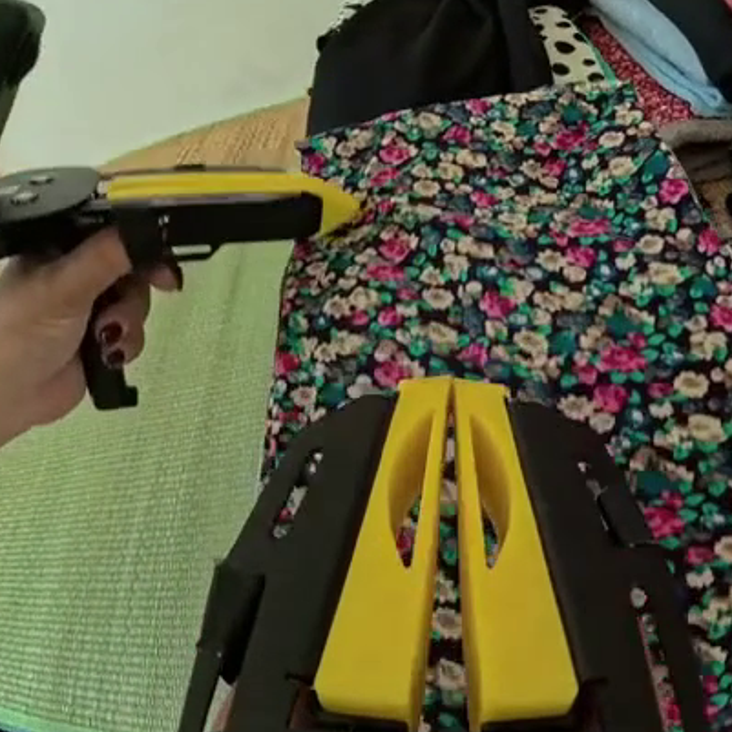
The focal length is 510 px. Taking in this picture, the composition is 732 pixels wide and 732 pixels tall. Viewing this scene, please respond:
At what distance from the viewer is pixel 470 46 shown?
1.226 ft

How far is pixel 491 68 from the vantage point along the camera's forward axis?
36.4 centimetres

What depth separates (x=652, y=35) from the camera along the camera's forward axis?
1.261ft

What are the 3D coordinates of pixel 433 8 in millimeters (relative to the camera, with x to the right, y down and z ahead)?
(49, -325, 400)

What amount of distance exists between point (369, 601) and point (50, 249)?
0.618 feet

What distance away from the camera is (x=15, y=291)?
0.181 metres

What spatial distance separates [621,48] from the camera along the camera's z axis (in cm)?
44.4

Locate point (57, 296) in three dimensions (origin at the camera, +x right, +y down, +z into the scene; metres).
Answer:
(-0.122, -0.028, 0.185)

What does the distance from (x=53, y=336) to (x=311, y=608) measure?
0.588ft

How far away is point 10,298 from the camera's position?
181 millimetres

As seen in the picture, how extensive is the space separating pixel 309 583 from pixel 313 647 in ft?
0.034

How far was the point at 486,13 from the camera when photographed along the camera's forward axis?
394 mm

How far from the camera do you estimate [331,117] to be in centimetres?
36.7

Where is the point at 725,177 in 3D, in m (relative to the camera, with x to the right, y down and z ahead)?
(0.328, -0.184, 0.383)

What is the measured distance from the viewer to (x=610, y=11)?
431 millimetres
